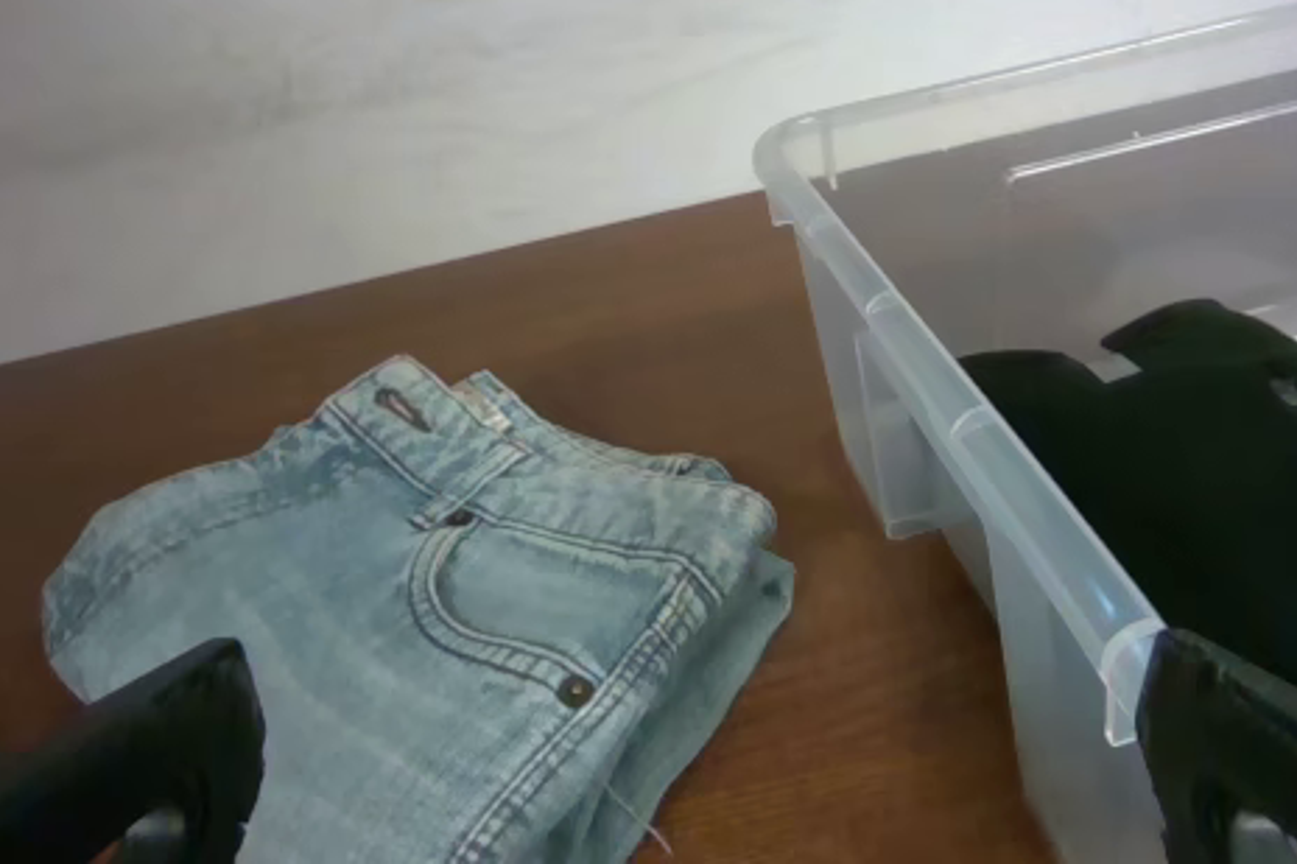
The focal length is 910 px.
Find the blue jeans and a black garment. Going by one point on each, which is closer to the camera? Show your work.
Blue jeans: at (496, 585), depth ≈ 30.2 cm
Black garment: at (1217, 454), depth ≈ 25.4 cm
Depths: 25.4 < 30.2
Answer: black garment
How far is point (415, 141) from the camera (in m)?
0.586
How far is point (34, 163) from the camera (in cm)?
55.6
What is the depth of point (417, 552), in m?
0.318
